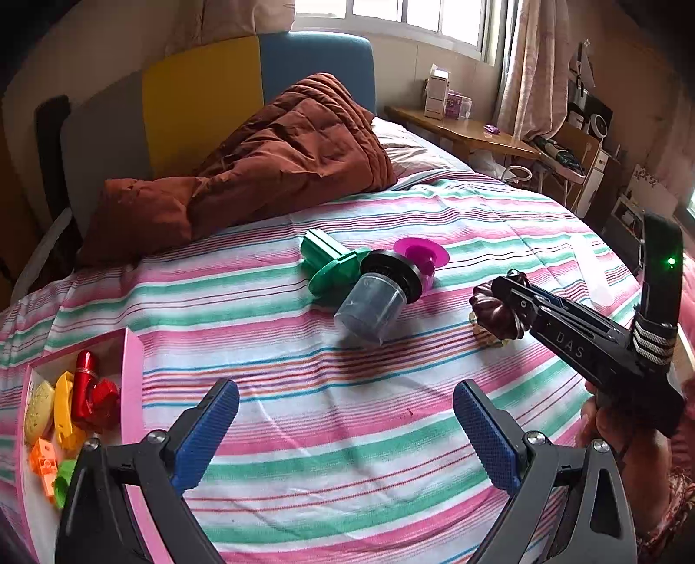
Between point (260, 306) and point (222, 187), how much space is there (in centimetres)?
16.3

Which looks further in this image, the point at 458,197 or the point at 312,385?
the point at 458,197

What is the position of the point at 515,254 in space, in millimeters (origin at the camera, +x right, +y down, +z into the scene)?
(233, -67, 307)

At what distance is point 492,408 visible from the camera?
0.08 m

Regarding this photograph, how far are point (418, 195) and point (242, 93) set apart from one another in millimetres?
629

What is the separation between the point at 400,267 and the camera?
0.20m

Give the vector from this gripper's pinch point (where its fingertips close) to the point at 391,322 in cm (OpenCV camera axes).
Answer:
(3.4, -2.0, 6.3)

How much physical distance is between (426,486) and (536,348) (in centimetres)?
17.2

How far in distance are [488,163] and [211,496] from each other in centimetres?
112.4

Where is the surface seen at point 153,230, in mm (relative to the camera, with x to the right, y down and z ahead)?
(-225, -87, 247)

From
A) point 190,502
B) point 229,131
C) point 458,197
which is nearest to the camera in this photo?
point 190,502

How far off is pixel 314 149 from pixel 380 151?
0.11 m

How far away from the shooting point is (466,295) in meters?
0.26

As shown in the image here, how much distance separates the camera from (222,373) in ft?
0.61

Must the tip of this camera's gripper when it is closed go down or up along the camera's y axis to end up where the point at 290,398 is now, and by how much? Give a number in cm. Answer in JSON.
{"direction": "down", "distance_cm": 3.3}

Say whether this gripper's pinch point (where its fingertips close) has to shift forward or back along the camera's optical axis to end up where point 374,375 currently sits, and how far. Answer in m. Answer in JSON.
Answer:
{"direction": "forward", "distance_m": 0.065}

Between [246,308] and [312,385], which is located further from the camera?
[246,308]

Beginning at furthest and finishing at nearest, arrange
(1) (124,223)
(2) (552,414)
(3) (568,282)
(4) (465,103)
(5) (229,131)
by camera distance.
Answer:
(4) (465,103) → (5) (229,131) → (3) (568,282) → (1) (124,223) → (2) (552,414)

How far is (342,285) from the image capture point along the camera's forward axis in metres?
0.24

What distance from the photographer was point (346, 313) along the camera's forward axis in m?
0.19

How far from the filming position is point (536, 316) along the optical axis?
129 millimetres

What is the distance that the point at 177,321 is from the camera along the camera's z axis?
8.32 inches

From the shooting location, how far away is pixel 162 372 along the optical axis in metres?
0.18

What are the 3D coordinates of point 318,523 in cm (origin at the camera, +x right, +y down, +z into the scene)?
(-1.6, 13.4, 12.1)

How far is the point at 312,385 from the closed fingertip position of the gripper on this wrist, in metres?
0.07

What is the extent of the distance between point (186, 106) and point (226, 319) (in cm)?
74.6

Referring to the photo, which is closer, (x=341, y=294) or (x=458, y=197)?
(x=341, y=294)
